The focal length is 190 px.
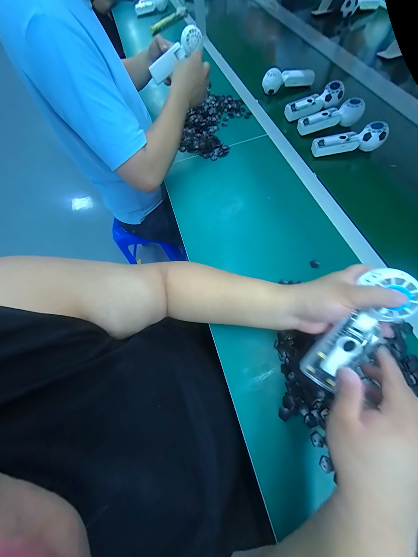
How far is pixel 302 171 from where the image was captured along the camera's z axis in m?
0.514

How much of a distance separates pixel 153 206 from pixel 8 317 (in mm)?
638

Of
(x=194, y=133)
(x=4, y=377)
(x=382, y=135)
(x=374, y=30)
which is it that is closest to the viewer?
(x=4, y=377)

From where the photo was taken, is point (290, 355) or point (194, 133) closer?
point (290, 355)

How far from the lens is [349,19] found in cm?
81.4

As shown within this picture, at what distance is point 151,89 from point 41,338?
910 millimetres

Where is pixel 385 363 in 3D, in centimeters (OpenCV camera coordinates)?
(20.1, 9.8, 21.8)

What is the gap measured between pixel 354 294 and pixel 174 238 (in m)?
0.708

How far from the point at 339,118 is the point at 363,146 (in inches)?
4.57

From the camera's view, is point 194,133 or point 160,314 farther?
point 194,133

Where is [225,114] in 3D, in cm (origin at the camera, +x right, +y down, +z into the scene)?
(5.4, -54.3, 63.2)

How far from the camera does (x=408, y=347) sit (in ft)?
1.096

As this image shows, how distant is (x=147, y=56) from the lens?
22.67 inches

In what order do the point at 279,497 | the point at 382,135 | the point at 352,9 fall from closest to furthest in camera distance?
the point at 279,497 < the point at 382,135 < the point at 352,9

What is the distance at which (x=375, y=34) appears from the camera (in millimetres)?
1158

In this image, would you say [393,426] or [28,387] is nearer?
[28,387]

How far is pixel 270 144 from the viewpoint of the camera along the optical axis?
0.548m

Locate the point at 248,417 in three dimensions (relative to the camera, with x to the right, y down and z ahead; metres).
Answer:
(0.069, 0.244, 0.334)

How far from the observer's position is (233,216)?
1.714ft

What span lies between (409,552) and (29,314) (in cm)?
37.7

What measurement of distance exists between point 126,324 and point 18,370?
0.356ft

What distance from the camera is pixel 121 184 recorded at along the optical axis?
1.996 feet

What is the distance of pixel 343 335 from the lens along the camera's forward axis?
0.823 ft
